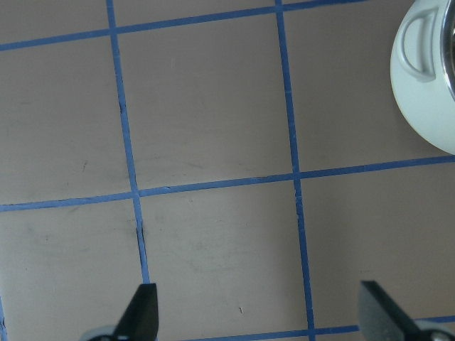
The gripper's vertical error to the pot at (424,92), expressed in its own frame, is 4.9 in up.
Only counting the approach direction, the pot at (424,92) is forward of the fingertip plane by 8.8 in.
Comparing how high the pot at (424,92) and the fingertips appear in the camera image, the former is higher.
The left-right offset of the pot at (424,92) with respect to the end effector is 8.2 in to the right.
